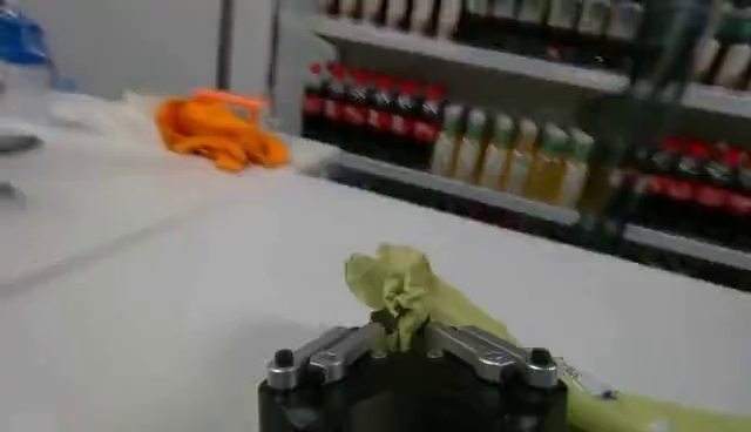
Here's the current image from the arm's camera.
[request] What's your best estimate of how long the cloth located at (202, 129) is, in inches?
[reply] It measures roughly 9.6 inches.
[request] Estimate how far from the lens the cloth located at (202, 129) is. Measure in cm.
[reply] 68.8 centimeters, roughly.
